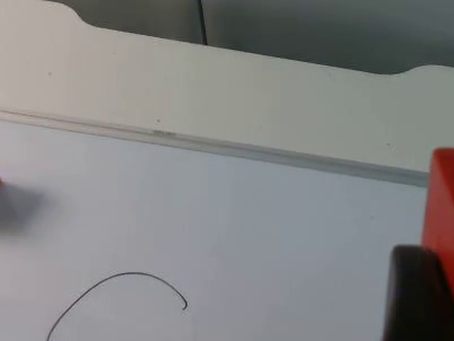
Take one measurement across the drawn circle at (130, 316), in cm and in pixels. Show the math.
Real span ≈ 9.7 cm
Opposite edges: (61, 316), (190, 316)
Apparent span = 190 − 61 = 129 px
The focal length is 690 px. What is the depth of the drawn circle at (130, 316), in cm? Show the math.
Depth = focal length × real span ÷ apparent span = 690 × 9.7 ÷ 129 = 51.9 cm
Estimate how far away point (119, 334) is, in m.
0.515
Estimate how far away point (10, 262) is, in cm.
55.7
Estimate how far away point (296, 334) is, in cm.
52.0
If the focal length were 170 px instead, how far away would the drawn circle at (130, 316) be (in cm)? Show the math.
Depth = focal length × real span ÷ apparent span = 170 × 9.7 ÷ 129 = 12.8 cm
